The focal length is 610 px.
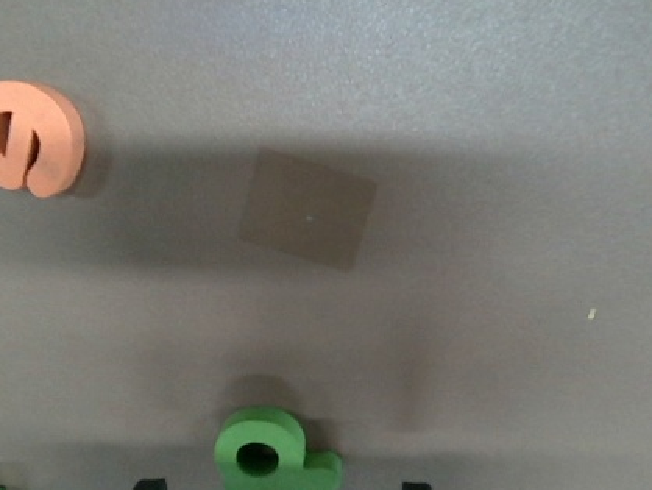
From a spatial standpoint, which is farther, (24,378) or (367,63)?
(24,378)

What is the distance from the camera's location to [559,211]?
146mm

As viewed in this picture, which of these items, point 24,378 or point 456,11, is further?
point 24,378

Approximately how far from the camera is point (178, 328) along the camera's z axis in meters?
0.159

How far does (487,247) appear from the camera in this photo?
0.489 feet

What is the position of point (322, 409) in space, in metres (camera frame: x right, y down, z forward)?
(-0.001, 0.045, 0.161)

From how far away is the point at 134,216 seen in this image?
0.153 metres

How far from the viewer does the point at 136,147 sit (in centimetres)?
14.9

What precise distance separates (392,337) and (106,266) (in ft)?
0.250

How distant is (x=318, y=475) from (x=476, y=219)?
0.078 meters

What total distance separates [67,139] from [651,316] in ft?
0.487

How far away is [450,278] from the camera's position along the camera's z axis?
0.496ft

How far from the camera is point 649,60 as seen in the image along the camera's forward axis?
0.452 ft

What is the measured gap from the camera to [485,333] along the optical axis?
0.154m

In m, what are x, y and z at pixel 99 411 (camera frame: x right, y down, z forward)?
(-0.064, 0.047, 0.166)

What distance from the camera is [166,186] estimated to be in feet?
0.494

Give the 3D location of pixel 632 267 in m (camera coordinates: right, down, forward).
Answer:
(0.076, 0.006, 0.148)

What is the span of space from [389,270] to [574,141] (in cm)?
5.3

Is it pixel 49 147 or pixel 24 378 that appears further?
pixel 24 378

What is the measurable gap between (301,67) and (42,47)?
6.1 centimetres

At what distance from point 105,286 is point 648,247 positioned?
0.137 meters
